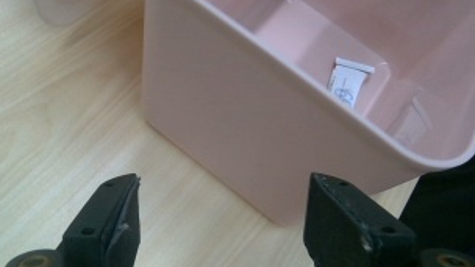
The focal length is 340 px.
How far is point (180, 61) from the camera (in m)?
0.166
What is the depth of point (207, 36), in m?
0.141
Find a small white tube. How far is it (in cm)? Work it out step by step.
Position in the image: (350, 74)
Edge pixels: (333, 70), (360, 86)
Apparent span = sqrt((360 - 333)**2 + (86 - 70)**2) = 31 px
Real span ~ 2.6 cm
Distance = focal length * real span / apparent span = 340 * 2.6 / 31 = 28.5 cm
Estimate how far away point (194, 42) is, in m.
0.149
